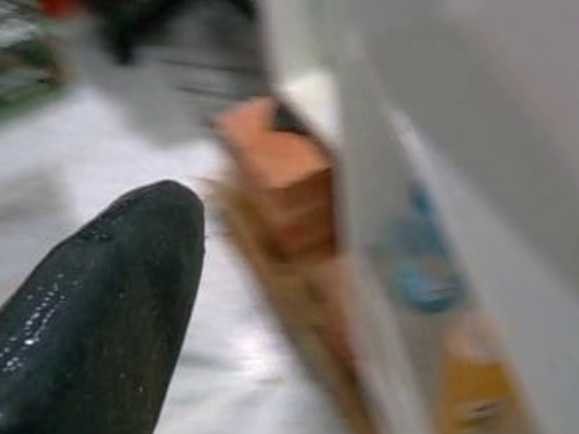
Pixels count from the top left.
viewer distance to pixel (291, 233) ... 0.964 m.
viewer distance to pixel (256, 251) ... 1.001 m.
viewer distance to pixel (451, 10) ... 0.377 m.
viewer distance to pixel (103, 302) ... 0.072 m.
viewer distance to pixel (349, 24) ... 0.392 m.
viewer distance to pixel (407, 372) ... 0.490 m.
